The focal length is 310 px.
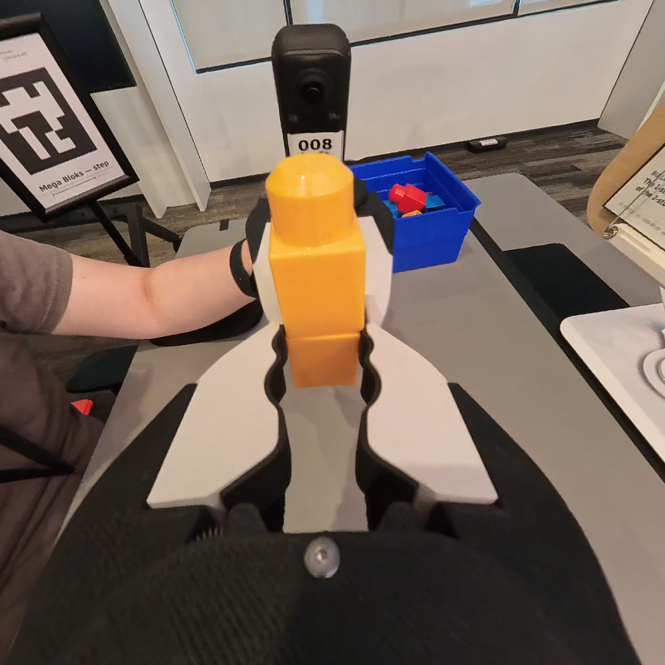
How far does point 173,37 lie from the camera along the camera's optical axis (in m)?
2.06

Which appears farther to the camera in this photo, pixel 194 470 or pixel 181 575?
pixel 194 470

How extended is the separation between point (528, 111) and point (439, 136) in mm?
720

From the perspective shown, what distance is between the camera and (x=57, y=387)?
39.9 cm

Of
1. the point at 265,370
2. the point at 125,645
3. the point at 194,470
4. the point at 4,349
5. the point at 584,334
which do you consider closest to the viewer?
the point at 125,645

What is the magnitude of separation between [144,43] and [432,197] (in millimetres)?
2471

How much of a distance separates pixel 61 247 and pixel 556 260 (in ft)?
9.96

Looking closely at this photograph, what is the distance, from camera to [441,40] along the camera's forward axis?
2242 millimetres

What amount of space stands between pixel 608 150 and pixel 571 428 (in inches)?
123.89

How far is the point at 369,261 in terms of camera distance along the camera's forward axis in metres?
0.18

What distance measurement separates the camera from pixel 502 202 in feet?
2.05

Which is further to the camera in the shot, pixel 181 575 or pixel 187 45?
pixel 187 45

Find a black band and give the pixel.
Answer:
[240,273]

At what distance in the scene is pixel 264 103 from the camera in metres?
2.36

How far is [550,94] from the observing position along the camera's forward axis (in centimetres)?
253.2

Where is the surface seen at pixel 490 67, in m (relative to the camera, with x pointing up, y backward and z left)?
(1.963, -2.372, -1.167)

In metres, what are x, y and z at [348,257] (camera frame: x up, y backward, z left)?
(0.023, -0.098, -0.005)

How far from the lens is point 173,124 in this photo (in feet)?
7.11
